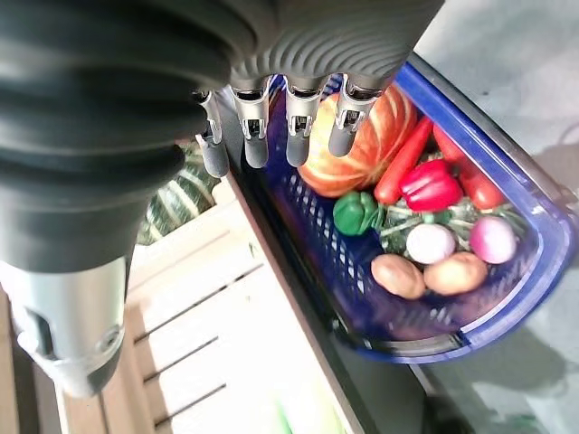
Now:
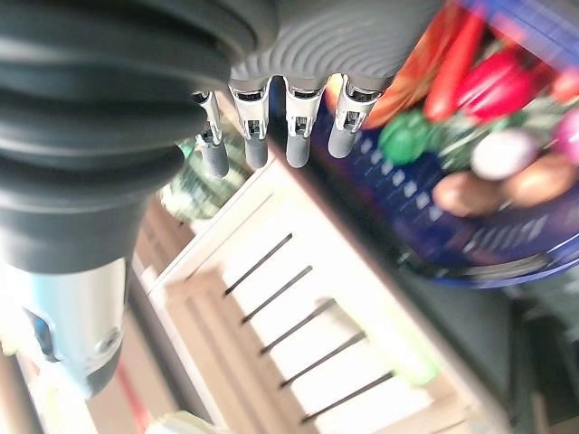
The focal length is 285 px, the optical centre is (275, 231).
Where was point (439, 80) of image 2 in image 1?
[387, 171]
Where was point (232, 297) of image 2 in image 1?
[146, 345]
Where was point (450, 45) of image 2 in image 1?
[399, 147]
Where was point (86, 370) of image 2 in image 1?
on the gripper
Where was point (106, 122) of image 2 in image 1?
on the gripper
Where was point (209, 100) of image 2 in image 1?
on the gripper
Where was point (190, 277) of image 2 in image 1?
hidden
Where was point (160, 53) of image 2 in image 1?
on the gripper
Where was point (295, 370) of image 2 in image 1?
out of view
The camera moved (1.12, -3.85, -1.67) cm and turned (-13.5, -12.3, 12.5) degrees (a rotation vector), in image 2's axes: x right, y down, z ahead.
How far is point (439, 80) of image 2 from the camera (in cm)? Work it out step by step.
Same point in image 1: (387, 171)
Lens distortion: small
Without the rotation = (387, 171) rotated by (13.5, 12.3, -12.5) degrees = (453, 47)
Shift in y = 47 - 80 = -33 px
Pixels from centre = 47 - 231 = -184 px
Depth = (focal length × move down - pixels from centre × move ahead) / shift = (285 × (-3.85) - (-184) × (-1.67)) / (-33) = (-1097.25 - 307.28) / (-33) = -1404.53 / (-33) = 42.6 cm
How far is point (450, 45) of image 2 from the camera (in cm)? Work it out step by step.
Same point in image 1: (399, 147)
Lens distortion: small
Without the rotation = (399, 147) rotated by (13.5, 12.3, -12.5) degrees = (467, 8)
Shift in y = 8 - 45 = -37 px
Pixels from centre = 8 - 231 = -223 px
Depth = (focal length × move down - pixels from centre × move ahead) / shift = (285 × (-3.85) - (-223) × (-1.67)) / (-37) = (-1097.25 - 372.41) / (-37) = -1469.66 / (-37) = 39.7 cm
